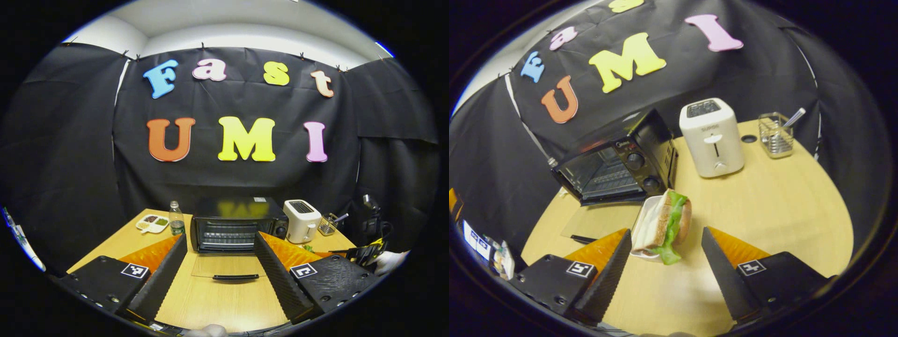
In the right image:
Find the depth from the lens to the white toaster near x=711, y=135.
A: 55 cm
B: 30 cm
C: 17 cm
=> B: 30 cm
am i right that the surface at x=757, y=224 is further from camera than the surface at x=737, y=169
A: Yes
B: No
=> B: No
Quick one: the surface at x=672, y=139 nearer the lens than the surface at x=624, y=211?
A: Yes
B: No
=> B: No
